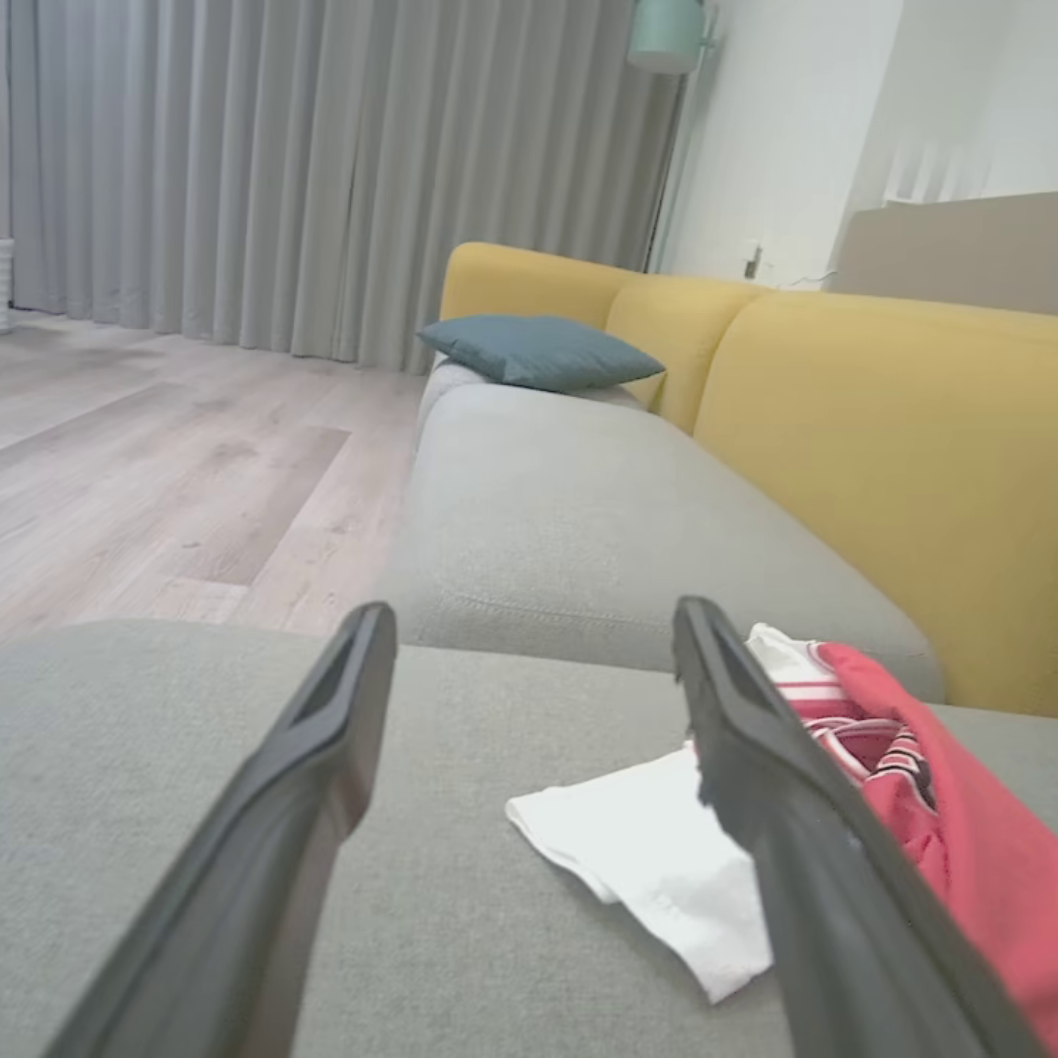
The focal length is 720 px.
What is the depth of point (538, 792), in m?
0.332
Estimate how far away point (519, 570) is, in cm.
67.4
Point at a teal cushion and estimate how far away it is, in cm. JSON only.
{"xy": [551, 354], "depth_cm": 170.1}
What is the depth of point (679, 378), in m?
1.783
